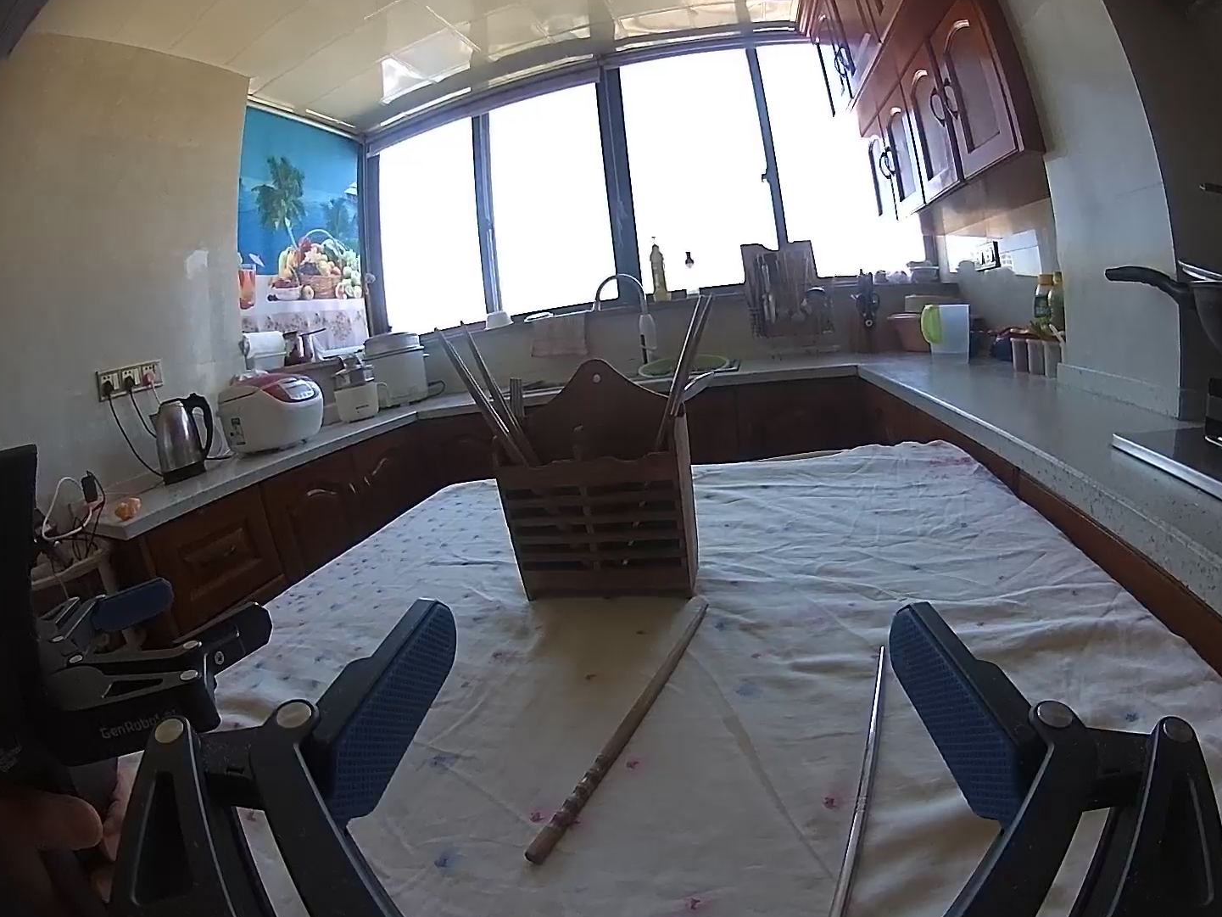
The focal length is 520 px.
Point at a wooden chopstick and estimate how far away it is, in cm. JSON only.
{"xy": [566, 818], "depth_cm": 19.1}
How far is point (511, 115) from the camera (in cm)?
205.9
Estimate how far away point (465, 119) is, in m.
2.06
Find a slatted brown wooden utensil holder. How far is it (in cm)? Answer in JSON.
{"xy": [589, 522], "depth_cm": 39.3}
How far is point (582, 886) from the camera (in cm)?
15.5
